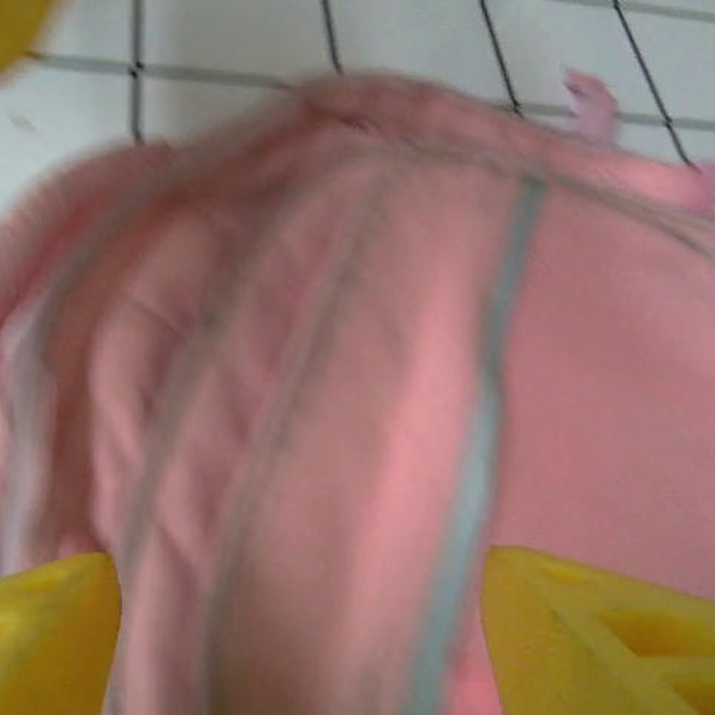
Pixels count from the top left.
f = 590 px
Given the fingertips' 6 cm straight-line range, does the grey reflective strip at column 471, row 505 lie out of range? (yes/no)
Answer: yes
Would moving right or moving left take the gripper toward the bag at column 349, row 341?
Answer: right
